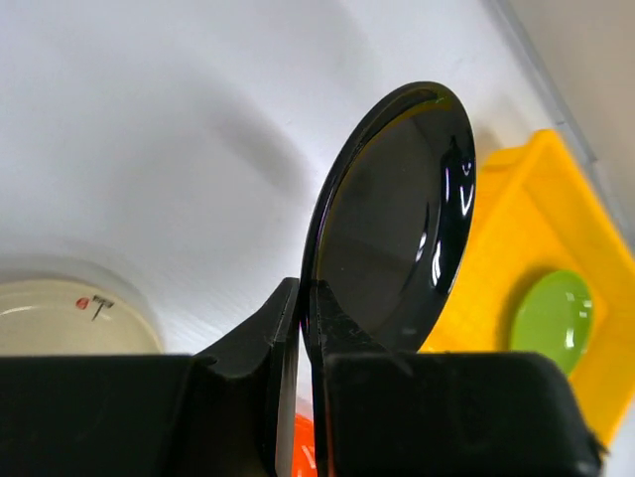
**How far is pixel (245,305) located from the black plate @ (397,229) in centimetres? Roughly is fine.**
Approx. 16 cm

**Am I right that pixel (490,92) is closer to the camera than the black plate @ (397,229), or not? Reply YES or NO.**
NO

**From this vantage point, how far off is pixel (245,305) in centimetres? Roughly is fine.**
Approx. 31 cm

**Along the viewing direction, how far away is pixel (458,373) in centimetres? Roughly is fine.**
Approx. 3 cm

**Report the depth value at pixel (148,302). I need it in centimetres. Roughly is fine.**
Approx. 28 cm

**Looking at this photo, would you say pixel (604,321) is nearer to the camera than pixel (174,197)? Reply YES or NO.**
NO

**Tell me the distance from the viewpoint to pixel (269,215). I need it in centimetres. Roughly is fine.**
Approx. 31 cm

